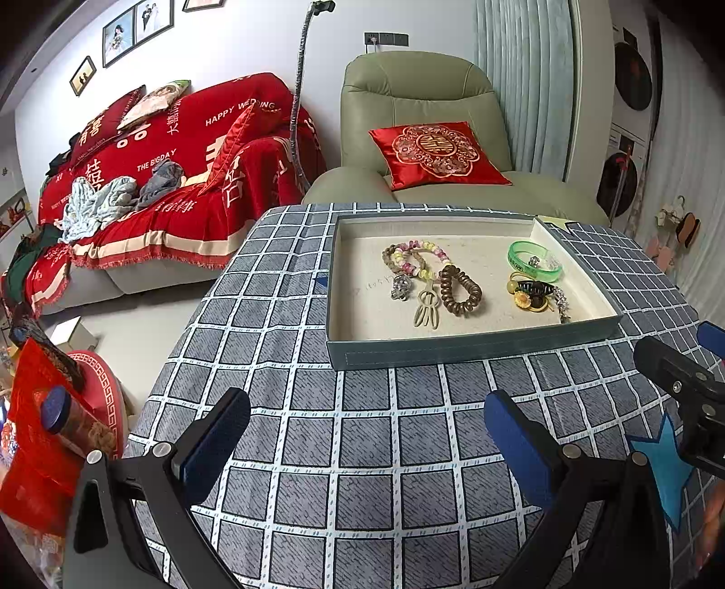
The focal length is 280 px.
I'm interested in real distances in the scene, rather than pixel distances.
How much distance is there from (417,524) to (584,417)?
0.513 ft

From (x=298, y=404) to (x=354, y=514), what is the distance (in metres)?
0.091

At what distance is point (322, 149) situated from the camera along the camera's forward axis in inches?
56.41

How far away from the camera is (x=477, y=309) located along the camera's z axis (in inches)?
10.04

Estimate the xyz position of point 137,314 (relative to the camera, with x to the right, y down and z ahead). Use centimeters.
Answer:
(-120.1, 2.3, 111.2)

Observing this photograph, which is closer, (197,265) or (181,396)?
(181,396)

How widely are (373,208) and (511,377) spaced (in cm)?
34.7

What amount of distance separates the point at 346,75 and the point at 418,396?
53.51 inches

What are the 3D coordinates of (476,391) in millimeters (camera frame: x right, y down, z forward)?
(85, 62, 195)

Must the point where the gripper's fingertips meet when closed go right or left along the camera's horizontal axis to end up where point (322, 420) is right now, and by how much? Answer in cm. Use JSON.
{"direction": "left", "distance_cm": 3.0}

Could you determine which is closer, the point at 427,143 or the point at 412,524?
the point at 412,524

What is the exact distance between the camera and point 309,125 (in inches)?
48.15

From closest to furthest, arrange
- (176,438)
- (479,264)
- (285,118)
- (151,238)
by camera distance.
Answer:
1. (176,438)
2. (479,264)
3. (151,238)
4. (285,118)

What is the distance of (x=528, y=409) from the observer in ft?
0.585

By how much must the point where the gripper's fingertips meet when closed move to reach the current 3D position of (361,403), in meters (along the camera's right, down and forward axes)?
(-0.003, 0.033, 0.064)

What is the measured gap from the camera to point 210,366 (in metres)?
0.222

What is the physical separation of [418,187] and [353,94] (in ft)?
2.056

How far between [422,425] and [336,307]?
0.127 metres

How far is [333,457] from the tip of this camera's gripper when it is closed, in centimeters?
7.4

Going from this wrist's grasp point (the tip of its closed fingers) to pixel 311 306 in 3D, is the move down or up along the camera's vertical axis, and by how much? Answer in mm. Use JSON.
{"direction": "up", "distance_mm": 38}

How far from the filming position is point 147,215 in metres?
0.832

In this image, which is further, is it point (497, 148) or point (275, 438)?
point (497, 148)

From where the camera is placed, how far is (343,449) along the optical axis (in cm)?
17.0

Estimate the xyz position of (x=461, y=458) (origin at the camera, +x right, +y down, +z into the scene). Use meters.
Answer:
(0.064, 0.098, 0.158)

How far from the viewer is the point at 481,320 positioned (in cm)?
24.5

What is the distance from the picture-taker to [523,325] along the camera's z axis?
0.237m

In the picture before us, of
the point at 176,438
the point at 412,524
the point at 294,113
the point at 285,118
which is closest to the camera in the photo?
the point at 412,524
